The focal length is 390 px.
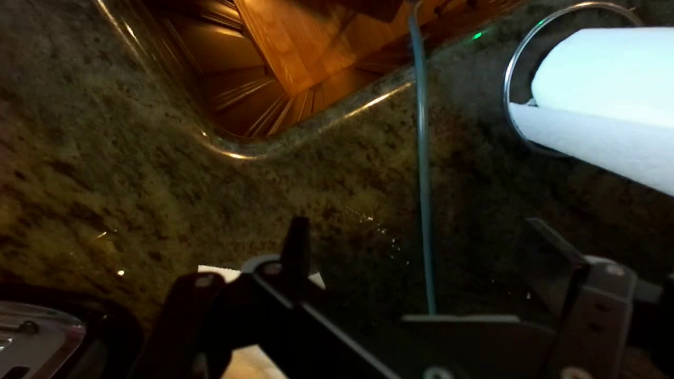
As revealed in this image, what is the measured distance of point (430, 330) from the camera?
0.304ft

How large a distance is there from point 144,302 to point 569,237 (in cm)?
42.2

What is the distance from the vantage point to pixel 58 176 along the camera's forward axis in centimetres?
33.5

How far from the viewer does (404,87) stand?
0.324 m

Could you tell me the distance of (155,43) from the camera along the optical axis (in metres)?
0.317

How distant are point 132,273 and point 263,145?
0.591 ft

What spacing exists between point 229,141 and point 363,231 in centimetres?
14.7

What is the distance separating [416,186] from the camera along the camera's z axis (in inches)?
13.92

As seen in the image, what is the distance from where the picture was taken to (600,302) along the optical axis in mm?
93

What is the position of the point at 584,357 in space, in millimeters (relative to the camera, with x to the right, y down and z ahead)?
(46, 32, 73)

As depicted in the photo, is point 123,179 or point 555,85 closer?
point 555,85

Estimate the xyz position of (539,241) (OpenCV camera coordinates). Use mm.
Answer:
(74, 19, 142)

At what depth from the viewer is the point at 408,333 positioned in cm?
7.9

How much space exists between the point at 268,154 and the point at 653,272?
403 millimetres

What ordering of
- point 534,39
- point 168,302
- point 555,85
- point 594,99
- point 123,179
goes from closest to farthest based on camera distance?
1. point 168,302
2. point 594,99
3. point 555,85
4. point 534,39
5. point 123,179

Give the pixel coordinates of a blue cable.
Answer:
(423, 158)

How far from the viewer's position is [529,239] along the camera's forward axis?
150 mm

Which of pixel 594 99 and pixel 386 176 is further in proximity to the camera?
pixel 386 176
